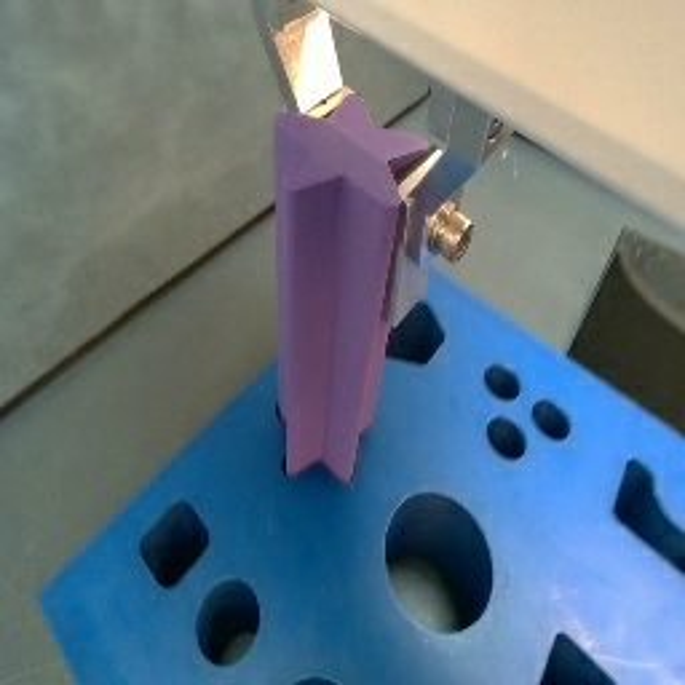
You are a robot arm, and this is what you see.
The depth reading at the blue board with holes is 6.9 inches.
